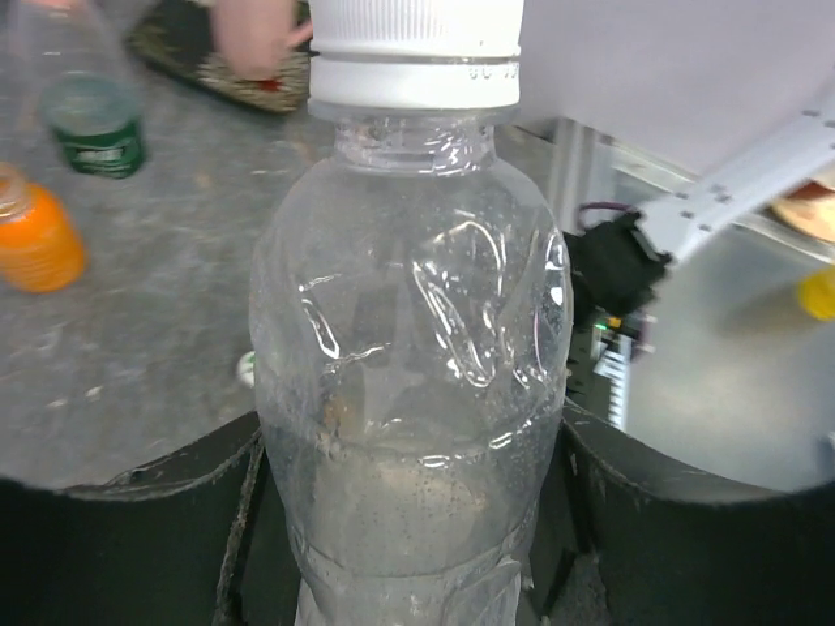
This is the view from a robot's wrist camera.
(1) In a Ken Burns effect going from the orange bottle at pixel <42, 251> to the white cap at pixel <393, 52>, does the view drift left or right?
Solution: right
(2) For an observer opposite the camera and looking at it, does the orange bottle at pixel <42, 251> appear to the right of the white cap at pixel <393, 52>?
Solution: yes
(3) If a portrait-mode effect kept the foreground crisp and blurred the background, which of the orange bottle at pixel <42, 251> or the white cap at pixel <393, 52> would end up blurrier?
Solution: the orange bottle
